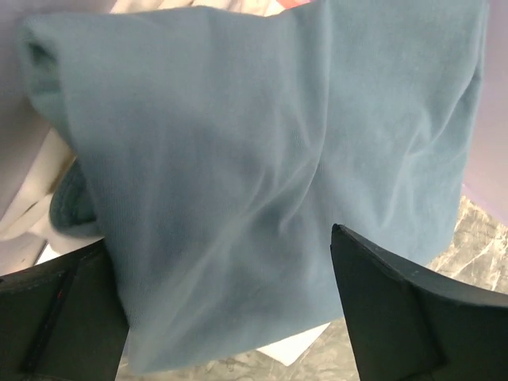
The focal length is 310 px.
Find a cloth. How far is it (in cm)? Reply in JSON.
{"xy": [219, 194], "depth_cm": 14.0}
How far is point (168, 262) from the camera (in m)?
0.128
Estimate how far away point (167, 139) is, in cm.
12.3
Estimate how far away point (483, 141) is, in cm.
28.5
